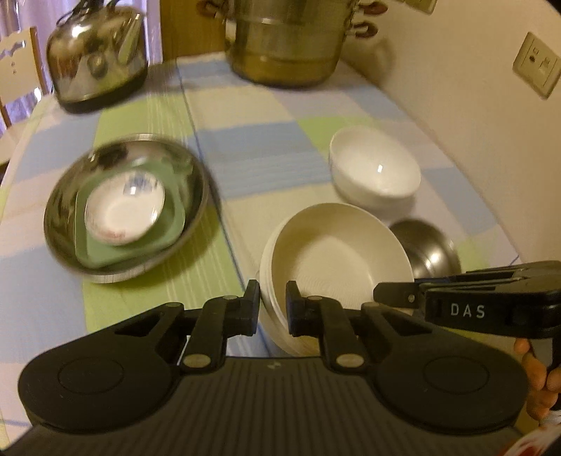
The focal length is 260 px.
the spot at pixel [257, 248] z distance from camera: 281 mm
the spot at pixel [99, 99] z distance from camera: 379 mm
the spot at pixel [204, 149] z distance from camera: 359 mm
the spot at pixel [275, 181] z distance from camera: 339 mm
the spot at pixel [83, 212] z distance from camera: 268 mm
